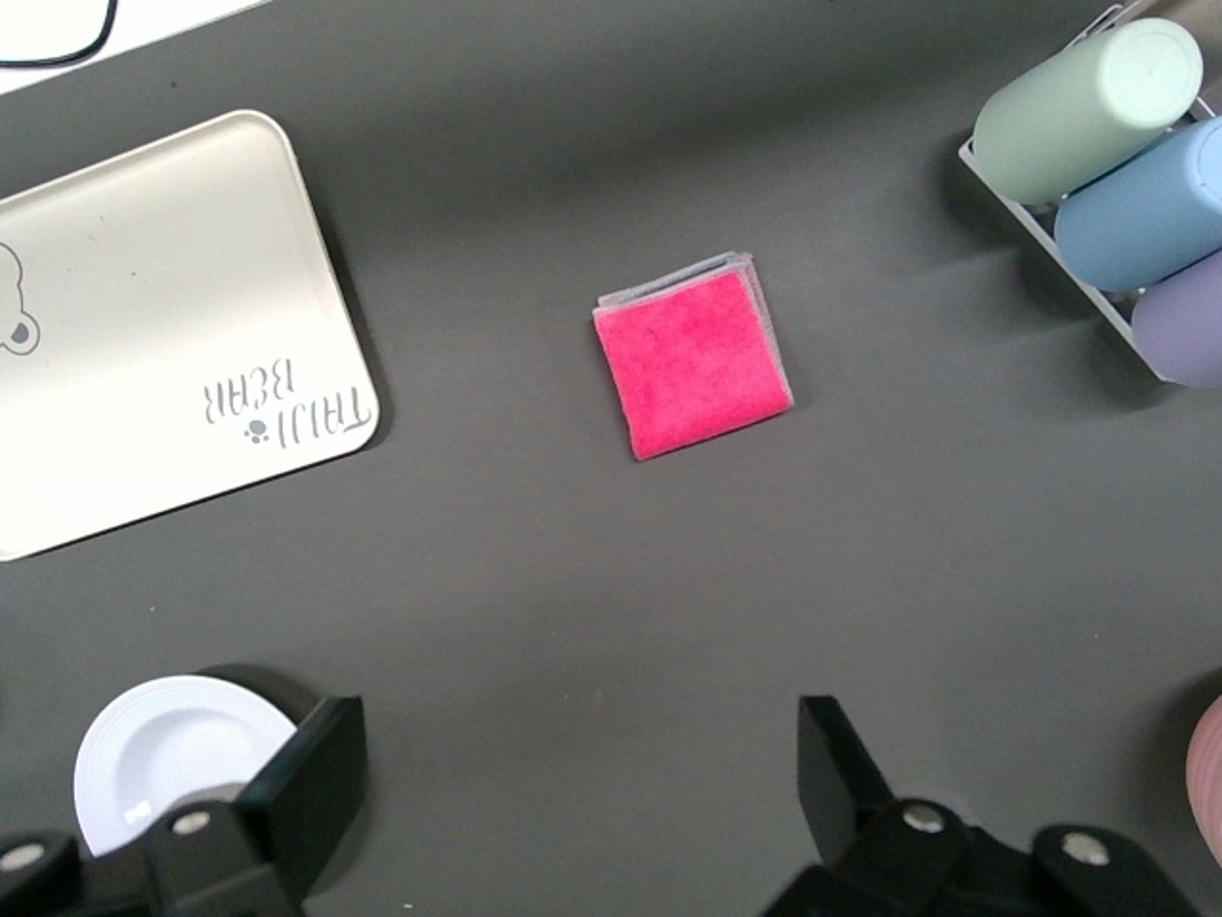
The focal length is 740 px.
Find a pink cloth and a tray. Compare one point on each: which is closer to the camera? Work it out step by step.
Pink cloth: at (690, 342), depth ~ 53.0 cm
Tray: at (184, 367), depth ~ 58.7 cm
Comparison: 53.0 < 58.7
Closer to the camera: pink cloth
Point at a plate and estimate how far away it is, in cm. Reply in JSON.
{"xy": [180, 740], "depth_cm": 62.4}
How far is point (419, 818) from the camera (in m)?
0.621
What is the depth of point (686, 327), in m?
0.529
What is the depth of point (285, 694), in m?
0.618
